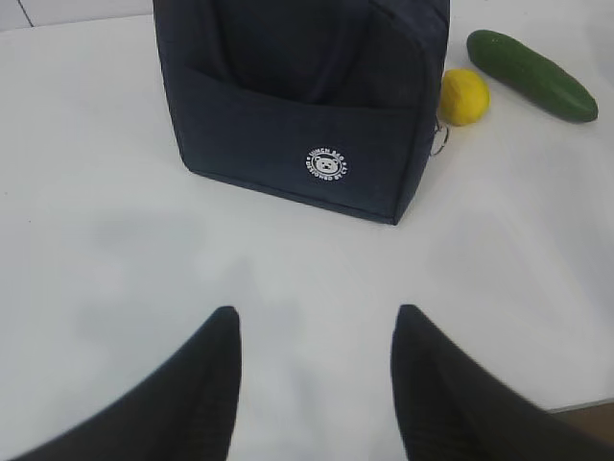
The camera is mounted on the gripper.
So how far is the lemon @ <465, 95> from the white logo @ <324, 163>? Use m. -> About 0.192 meters.
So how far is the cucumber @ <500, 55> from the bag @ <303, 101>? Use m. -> About 0.291 meters.
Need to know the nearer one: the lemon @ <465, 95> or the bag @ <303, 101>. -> I'd say the bag.
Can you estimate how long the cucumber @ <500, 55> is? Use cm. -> Best guess, 16.6 centimeters.
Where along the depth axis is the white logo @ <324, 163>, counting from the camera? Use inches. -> Looks like 15.3 inches.
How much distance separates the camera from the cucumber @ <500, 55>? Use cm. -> Estimated at 52.4 centimeters.
